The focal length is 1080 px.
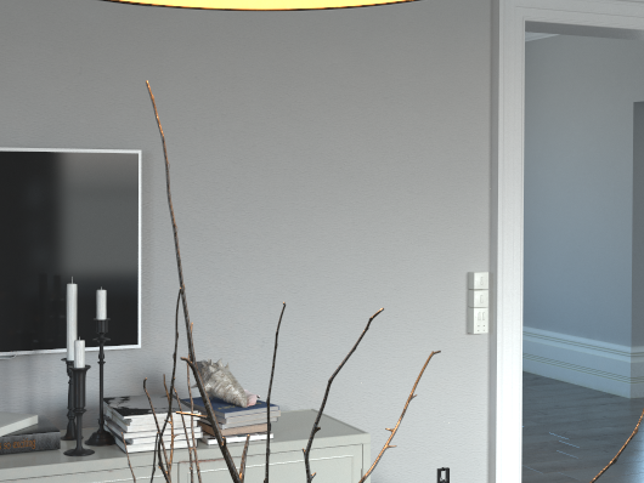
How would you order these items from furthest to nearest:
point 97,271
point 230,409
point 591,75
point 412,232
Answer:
1. point 591,75
2. point 412,232
3. point 97,271
4. point 230,409

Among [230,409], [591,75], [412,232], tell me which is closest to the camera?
[230,409]

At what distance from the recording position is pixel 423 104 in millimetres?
3743

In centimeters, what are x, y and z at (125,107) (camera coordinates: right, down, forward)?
(-60, -41, 328)

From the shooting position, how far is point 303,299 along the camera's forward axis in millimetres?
3574

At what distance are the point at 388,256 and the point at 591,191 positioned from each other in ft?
15.4

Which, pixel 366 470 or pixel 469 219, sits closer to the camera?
pixel 366 470

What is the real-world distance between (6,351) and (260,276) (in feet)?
2.76

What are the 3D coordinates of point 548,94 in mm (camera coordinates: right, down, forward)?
(1766, -1154, 8460)

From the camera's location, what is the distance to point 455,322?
3.84 meters

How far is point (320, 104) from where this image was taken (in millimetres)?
3569

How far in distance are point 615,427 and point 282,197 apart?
12.9 ft

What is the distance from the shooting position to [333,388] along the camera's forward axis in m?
3.64

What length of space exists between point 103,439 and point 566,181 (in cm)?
597

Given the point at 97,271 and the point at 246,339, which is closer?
the point at 97,271

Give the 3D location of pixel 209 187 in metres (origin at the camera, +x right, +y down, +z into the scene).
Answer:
(-0.36, -0.17, 3.41)

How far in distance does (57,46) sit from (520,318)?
190 cm

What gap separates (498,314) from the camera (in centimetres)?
387

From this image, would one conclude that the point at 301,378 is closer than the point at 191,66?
No

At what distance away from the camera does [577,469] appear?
5.72 m

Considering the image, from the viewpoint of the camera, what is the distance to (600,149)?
794cm

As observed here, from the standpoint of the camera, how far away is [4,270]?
10.2 feet

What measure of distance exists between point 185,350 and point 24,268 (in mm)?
579
